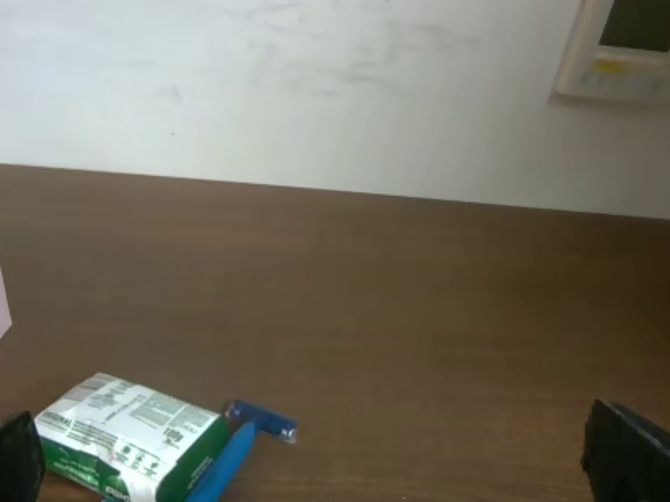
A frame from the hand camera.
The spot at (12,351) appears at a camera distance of 0.33 m.
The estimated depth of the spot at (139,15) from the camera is 0.51 m.
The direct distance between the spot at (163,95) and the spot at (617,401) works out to 0.50 m.
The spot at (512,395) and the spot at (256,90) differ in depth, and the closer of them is the spot at (512,395).
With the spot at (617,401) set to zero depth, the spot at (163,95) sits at 0.17 m.
